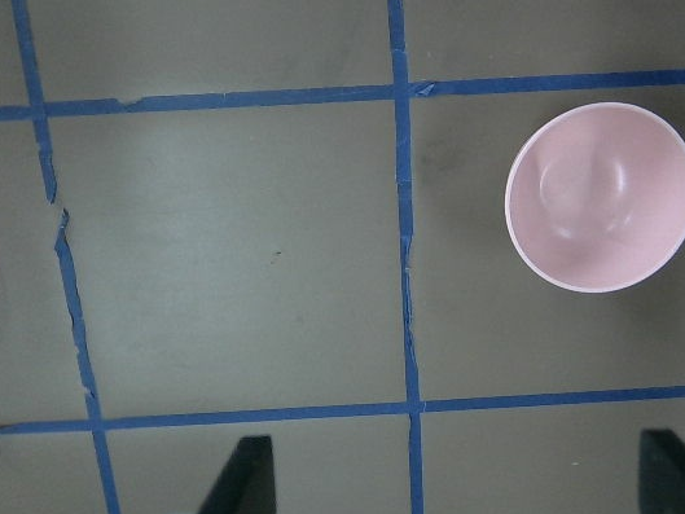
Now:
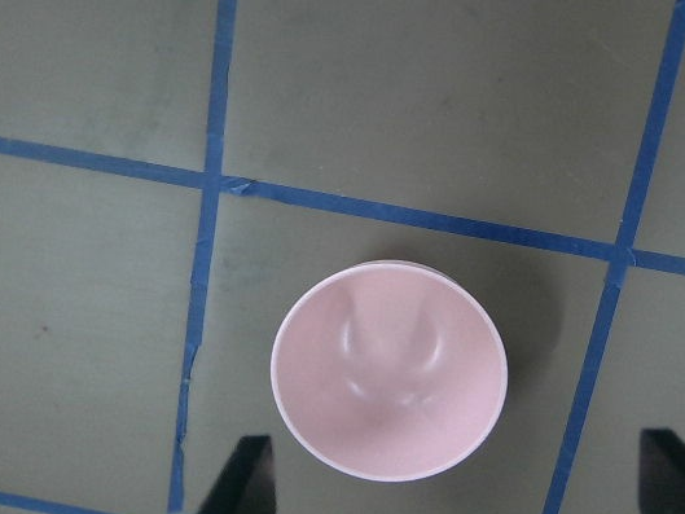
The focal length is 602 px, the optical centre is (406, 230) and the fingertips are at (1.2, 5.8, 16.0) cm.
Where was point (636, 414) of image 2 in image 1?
out of view
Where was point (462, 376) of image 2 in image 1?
[646, 198]
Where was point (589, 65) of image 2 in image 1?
out of view
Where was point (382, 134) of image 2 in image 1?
[537, 16]
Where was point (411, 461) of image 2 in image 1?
[623, 274]
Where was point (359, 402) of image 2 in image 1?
[564, 243]
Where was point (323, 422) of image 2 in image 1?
[544, 260]
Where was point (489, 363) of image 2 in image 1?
[676, 171]
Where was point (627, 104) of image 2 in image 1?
out of view
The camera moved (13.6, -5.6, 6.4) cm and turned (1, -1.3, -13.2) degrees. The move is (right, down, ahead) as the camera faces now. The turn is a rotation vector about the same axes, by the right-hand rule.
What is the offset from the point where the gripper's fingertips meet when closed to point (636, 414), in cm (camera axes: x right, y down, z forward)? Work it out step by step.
Match in image 1: out of view, so can't triangulate
Estimated depth ≈ 35.7 cm
Right of the camera = (x - centre x) * depth / focal length = (636 - 406) * 35.7 / 602 = 13.6 cm
Down from the camera = (y - centre y) * depth / focal length = (414 - 230) * 35.7 / 602 = 10.9 cm
Offset = (right, down, depth) - fingertips = (13.6, 10.9, 35.7) - (1.2, 5.8, 16.0) = (12.4, 5.1, 19.7) cm
Would closing now pinch that exact spot? no
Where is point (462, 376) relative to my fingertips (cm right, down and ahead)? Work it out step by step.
Match in image 1: (646, 198)
Lens distortion: small
Without the rotation = (646, 198) rotated by (-1, 1.3, 13.2) degrees = (662, 266)
Parallax in x = 662 - 462 = 200 px
Pixels from centre = 662 - 406 = 256 px
Depth = (focal length * move right - pixels from centre * move ahead) / parallax = (602 * 13.6 - 256 * 6.4) / 200 = (8187.2 - 1638.4) / 200 = 6548.8 / 200 = 32.7 cm
Right of the camera = (x - centre x) * depth / focal length = (462 - 406) * 32.7 / 602 = 3.0 cm
Down from the camera = (y - centre y) * depth / focal length = (376 - 230) * 32.7 / 602 = 7.9 cm
Offset = (right, down, depth) - fingertips = (3.0, 7.9, 32.7) - (1.2, 5.8, 16.0) = (1.8, 2.1, 16.7) cm
Would closing now pinch that exact spot? no
